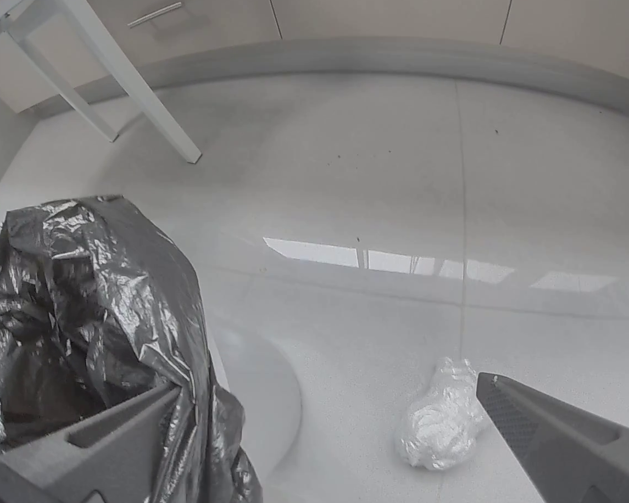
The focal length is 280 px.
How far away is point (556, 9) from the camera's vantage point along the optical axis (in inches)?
9.61

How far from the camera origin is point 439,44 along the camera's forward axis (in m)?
0.40

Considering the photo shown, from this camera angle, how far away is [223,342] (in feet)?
1.19

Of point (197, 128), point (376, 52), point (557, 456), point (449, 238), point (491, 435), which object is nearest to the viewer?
point (557, 456)

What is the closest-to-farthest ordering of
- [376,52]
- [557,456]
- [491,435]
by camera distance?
[557,456] → [491,435] → [376,52]

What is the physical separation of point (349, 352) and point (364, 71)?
540 mm

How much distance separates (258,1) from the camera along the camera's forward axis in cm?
37.5

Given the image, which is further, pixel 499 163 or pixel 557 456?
pixel 499 163

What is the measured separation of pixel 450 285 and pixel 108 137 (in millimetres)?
820

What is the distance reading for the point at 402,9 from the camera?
1.118 feet

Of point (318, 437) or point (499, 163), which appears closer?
point (318, 437)

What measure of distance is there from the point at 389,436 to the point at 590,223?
417 mm

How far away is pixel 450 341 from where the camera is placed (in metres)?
0.31

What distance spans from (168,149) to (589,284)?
2.560ft

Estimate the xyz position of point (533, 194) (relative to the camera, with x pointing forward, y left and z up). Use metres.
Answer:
(0.352, -0.330, 0.084)

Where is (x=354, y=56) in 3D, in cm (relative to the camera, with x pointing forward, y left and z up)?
(49.5, -7.5, 39.1)

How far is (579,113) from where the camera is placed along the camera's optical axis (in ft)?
1.27

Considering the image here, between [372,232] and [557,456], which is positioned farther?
[372,232]

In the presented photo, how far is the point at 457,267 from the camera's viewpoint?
0.34 m

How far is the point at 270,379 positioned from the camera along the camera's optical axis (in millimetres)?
333

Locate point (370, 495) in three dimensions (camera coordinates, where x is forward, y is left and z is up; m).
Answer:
(0.261, -0.058, -0.278)

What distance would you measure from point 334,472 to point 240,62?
2.519 feet

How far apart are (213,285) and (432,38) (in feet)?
1.73
